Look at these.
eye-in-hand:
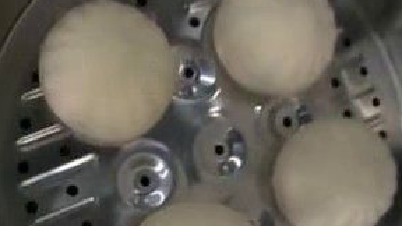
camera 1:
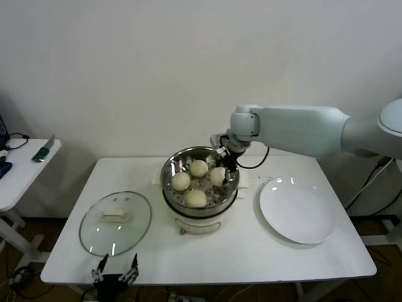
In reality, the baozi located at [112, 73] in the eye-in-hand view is 73 mm wide.
